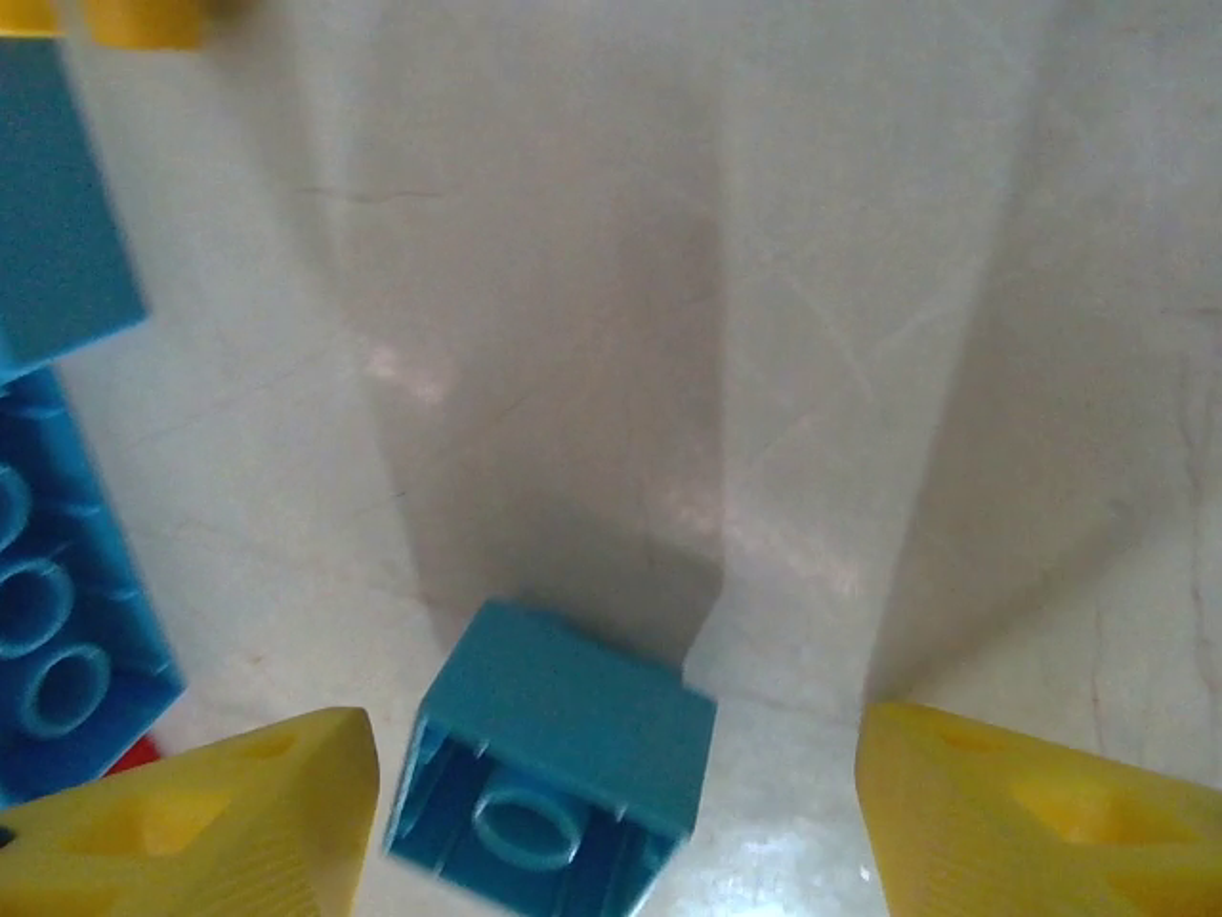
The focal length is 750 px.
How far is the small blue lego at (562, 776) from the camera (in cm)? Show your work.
True size ~ 3.2 cm
Edge pixels: (419, 711), (688, 834)
Size in the image = sqrt((688 - 419)**2 + (834 - 711)**2) = 296 px
Depth = focal length * true size / size in the image = 750 * 3.2 / 296 = 8.1 cm
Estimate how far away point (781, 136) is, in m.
0.064
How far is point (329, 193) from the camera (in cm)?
7.8
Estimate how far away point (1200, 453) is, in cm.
6.7
